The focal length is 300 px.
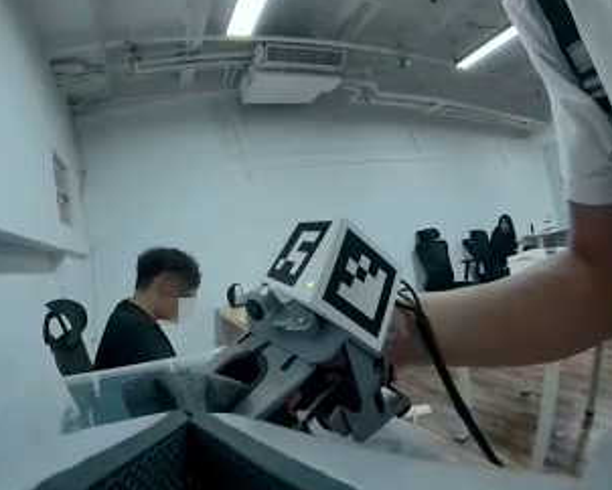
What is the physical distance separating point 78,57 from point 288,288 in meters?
2.702

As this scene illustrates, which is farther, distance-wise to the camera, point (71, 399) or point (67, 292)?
point (67, 292)

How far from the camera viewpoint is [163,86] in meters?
2.656

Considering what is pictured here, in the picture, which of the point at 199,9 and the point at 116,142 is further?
the point at 116,142

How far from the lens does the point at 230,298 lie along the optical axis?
279.5 cm

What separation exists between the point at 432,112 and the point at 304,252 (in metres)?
5.051

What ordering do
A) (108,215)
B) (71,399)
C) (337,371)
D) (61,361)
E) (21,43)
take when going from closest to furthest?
(337,371) < (71,399) < (61,361) < (21,43) < (108,215)

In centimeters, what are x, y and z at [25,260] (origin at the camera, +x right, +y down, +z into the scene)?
(-146.9, 6.2, 118.5)

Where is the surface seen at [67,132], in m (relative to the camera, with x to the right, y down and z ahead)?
(-1.905, -1.025, 1.995)

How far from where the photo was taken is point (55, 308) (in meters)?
0.785

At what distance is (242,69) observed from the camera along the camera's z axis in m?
2.867

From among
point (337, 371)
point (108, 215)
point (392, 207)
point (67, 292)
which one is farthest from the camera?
point (392, 207)

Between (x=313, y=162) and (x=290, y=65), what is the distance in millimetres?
1080

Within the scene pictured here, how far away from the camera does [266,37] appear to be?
2.284 m

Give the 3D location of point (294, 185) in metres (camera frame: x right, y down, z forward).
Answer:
(-0.103, -0.630, 3.328)

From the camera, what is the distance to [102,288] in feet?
7.376

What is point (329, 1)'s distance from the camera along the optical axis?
2.500 m

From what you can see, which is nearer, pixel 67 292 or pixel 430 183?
pixel 67 292

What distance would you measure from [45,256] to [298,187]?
252.1 cm

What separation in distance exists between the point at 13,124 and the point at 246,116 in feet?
7.938

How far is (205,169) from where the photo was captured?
286.8 centimetres

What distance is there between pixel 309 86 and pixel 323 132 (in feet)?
2.136

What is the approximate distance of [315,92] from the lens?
3.145 metres
